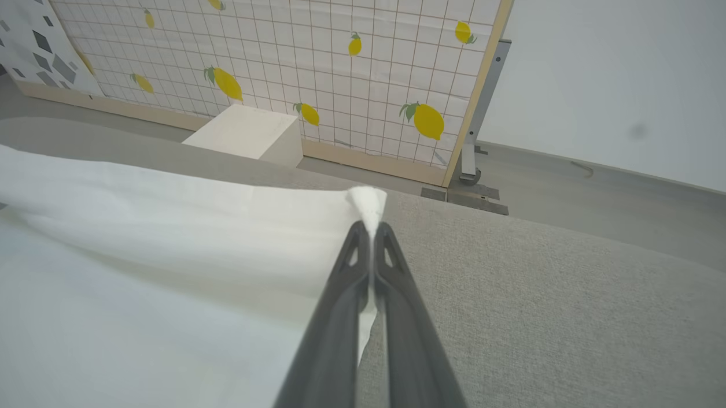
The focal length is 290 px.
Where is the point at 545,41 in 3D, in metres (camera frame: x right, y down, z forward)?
(0.439, -0.391, 0.674)

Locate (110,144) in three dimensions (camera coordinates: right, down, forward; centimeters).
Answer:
(-33.1, -7.8, 36.2)

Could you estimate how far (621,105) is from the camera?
718 millimetres

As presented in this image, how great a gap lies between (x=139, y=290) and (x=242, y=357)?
98 mm

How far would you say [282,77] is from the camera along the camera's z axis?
0.76 m

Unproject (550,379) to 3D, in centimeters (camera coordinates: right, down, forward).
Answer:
(12.2, 11.5, 18.3)

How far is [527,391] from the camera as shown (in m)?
0.18

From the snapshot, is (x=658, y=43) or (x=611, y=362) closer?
(x=611, y=362)

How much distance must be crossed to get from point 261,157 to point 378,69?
35.1 centimetres

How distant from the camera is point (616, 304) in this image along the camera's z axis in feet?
0.75

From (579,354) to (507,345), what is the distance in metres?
0.05

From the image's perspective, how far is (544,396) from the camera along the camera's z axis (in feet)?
0.57

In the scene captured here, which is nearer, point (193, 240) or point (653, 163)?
point (193, 240)

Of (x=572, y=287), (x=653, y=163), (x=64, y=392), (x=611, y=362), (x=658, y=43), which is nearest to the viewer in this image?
(x=64, y=392)

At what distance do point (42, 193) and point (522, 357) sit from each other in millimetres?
415

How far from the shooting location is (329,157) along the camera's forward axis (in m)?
0.90

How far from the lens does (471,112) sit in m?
0.67

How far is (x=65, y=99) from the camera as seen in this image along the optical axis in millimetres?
1089

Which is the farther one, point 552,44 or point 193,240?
point 552,44

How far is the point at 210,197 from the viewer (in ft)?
0.74

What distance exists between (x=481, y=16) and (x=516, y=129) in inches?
15.65

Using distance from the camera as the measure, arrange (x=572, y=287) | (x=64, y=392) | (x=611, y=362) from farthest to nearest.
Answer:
(x=572, y=287), (x=611, y=362), (x=64, y=392)

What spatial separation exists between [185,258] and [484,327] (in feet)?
0.75
